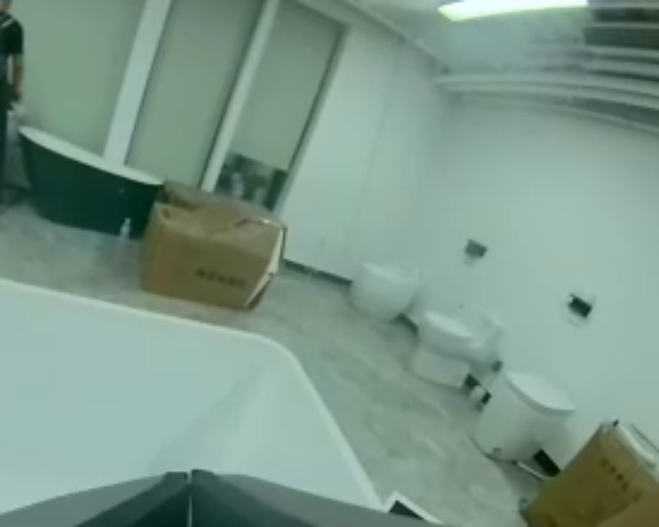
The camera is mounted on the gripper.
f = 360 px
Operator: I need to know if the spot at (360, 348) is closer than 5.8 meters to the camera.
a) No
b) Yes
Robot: b
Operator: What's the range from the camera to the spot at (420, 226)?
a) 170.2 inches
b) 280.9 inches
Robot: a
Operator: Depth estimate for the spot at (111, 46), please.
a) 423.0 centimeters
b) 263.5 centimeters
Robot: b
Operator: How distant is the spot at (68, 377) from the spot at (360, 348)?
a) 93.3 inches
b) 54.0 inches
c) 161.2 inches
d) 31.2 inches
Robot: a
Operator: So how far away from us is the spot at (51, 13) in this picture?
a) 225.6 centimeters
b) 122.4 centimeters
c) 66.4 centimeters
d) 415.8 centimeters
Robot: a
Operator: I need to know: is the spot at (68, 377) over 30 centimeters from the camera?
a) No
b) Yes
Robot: b
